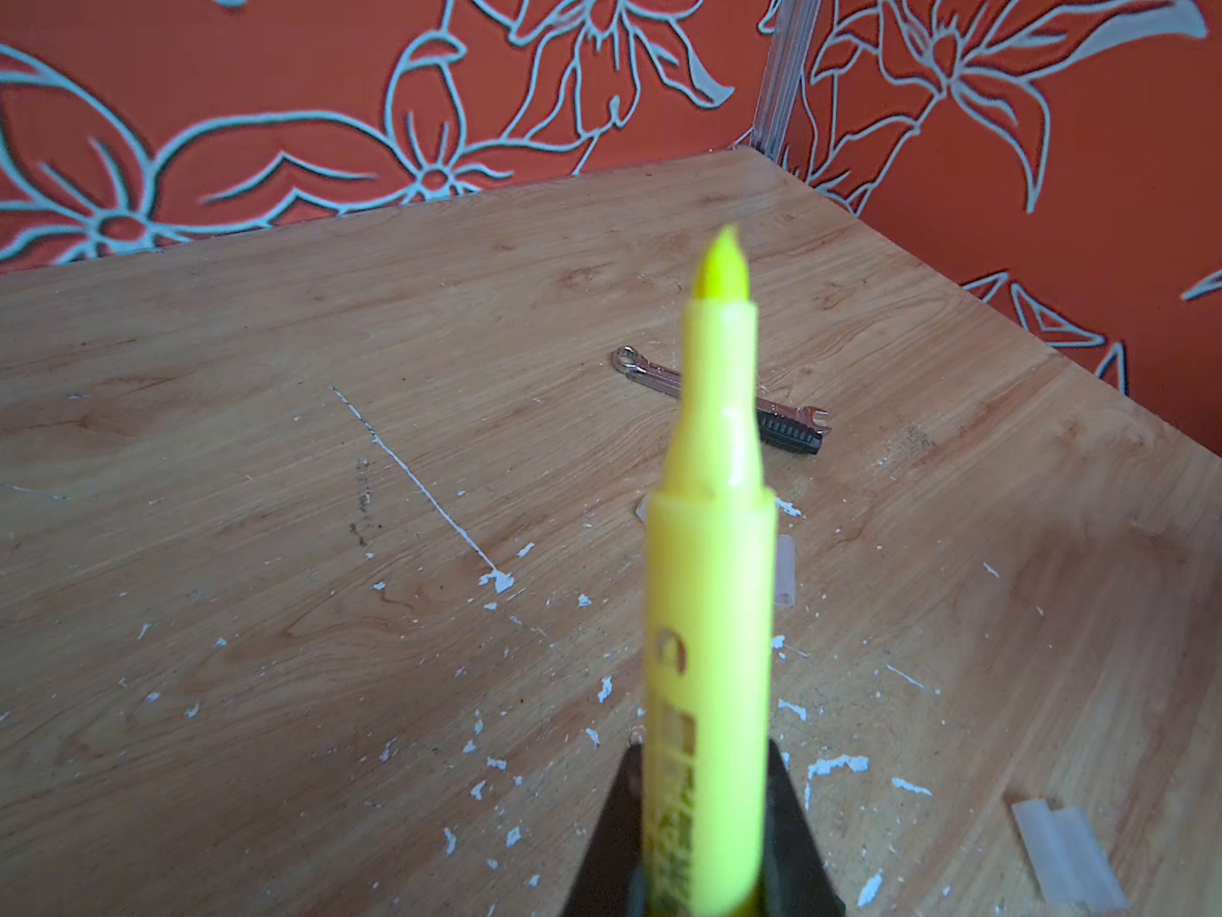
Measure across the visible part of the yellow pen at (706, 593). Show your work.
Real size ≈ 1.3 cm
Edges: (646, 592), (771, 595)
Size in pixels = √((771 − 646)² + (595 − 592)²) = 125 px
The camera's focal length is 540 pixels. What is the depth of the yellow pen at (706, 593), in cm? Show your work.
Distance from the camera = focal length × real size ÷ size in pixels = 540 × 1.3 ÷ 125 = 5.6 cm
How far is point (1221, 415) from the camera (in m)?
0.52
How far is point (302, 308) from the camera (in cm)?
38.2
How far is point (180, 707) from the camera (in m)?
0.23
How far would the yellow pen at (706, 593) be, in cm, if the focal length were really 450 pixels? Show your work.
Distance from the camera = focal length × real size ÷ size in pixels = 450 × 1.3 ÷ 125 = 4.7 cm
